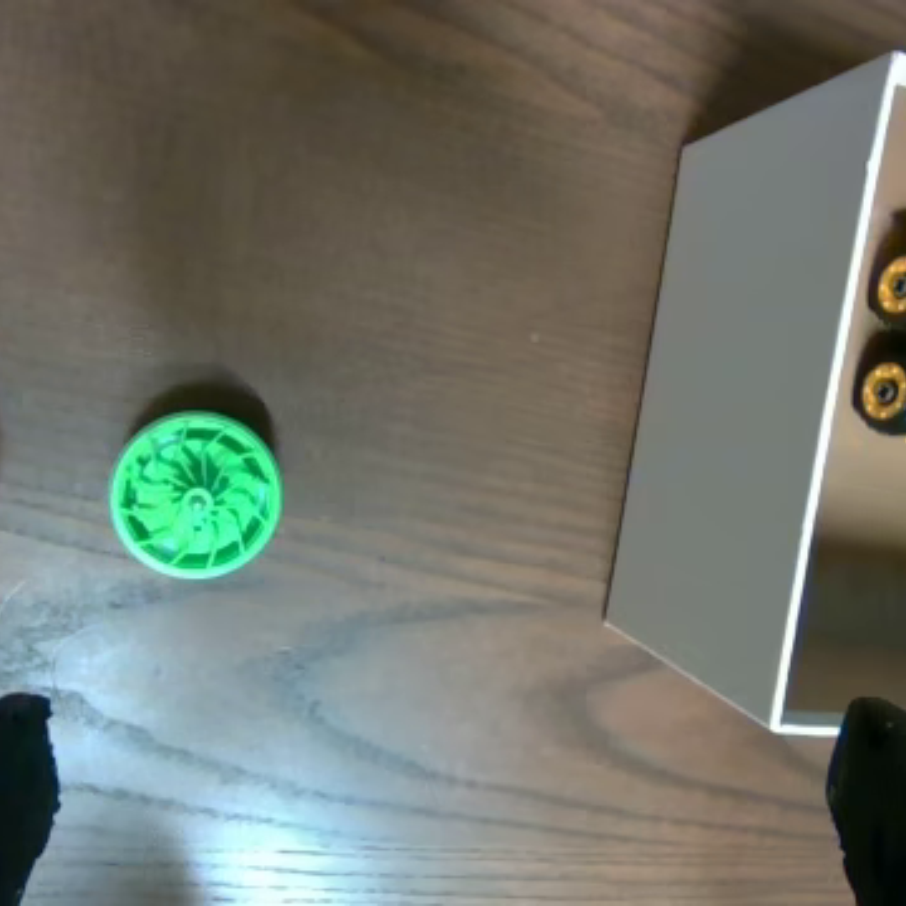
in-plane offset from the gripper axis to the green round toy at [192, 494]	Left: 72 mm / down: 48 mm
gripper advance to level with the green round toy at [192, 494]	147 mm
